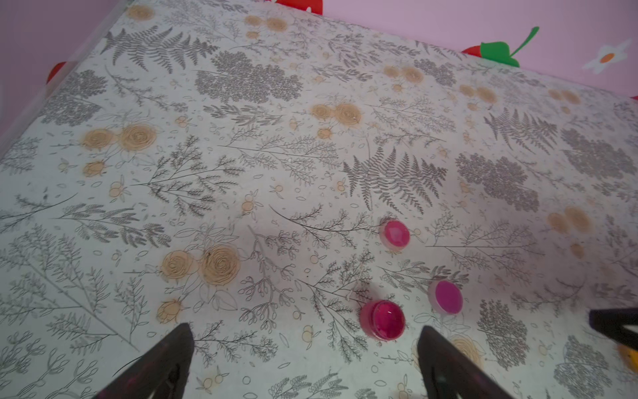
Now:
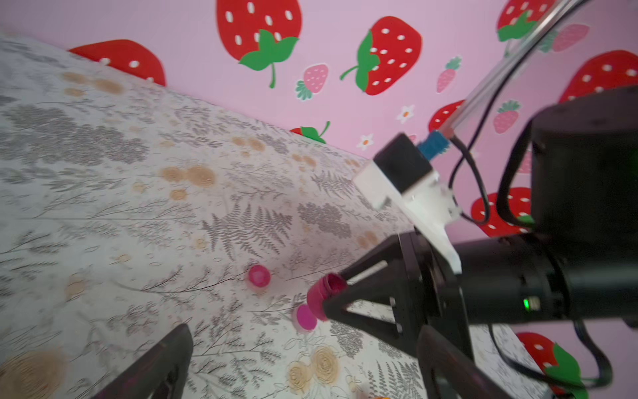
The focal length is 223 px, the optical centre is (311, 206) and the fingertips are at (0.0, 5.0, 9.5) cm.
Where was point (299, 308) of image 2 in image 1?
[440, 283]
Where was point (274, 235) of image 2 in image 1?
[419, 190]
